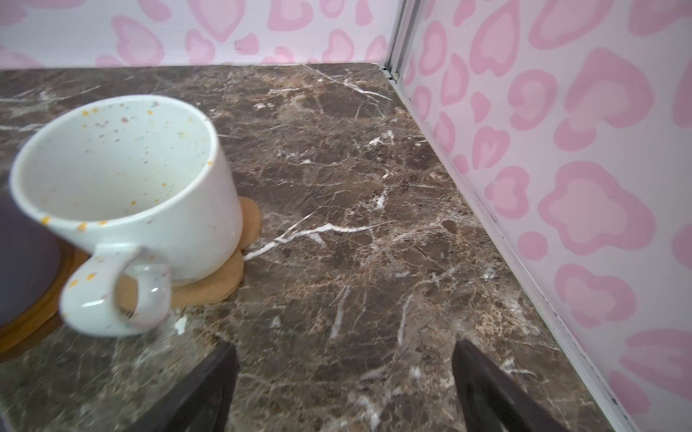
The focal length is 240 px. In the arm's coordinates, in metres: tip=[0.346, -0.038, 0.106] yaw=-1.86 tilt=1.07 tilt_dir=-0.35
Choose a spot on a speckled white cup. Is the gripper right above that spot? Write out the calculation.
Speckled white cup: at (121, 174)
Going straight down, the gripper lands at: (326, 373)
Error right in the picture ≈ -0.151 m
Error up in the picture ≈ 0.109 m
Picture right, in the arm's axes = (cos(yaw), sin(yaw)) = (cos(-1.86), sin(-1.86)) = (-0.285, -0.958)
Picture up, in the arm's axes = (-sin(yaw), cos(yaw)) = (0.958, -0.285)
Move = error right * picture right + error up * picture up = -0.151 * (-0.285, -0.958) + 0.109 * (0.958, -0.285) = (0.147, 0.114) m
Target = tip + move = (0.346, -0.038) + (0.147, 0.114) = (0.493, 0.076) m
Length of the move = sqrt(0.147^2 + 0.114^2) = 0.186 m
Lined up (within 0.02 m)? 0.186 >= 0.02, so no
